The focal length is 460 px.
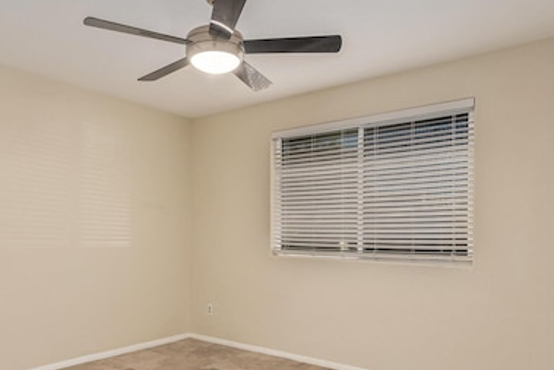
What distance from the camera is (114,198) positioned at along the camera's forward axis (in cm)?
457

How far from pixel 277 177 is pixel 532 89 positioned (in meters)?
2.25

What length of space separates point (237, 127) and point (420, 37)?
2274 mm

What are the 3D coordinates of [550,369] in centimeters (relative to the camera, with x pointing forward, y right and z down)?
(320, 186, 127)

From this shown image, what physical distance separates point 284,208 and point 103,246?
1.84 m

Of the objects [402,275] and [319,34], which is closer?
[319,34]

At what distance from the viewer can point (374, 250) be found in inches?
157

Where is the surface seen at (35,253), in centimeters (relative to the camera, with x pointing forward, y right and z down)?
(385, -211, 60)

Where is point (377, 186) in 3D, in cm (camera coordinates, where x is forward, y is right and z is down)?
(404, 85, 2)

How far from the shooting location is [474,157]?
143 inches

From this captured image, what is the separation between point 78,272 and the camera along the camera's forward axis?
4.17 m

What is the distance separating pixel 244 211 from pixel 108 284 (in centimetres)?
159

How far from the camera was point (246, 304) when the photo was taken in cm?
483

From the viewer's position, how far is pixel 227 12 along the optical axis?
2.24 metres

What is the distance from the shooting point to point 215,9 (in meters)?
2.19

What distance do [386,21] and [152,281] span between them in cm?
345

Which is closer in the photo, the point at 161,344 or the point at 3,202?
the point at 3,202

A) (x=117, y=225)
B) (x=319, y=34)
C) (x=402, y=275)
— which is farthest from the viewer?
(x=117, y=225)

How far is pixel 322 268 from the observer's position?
14.2ft

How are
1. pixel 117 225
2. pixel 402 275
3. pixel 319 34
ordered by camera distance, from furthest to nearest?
pixel 117 225
pixel 402 275
pixel 319 34

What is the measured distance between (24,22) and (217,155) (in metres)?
2.55

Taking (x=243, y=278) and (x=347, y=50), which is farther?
(x=243, y=278)

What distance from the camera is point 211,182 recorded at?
5.27m
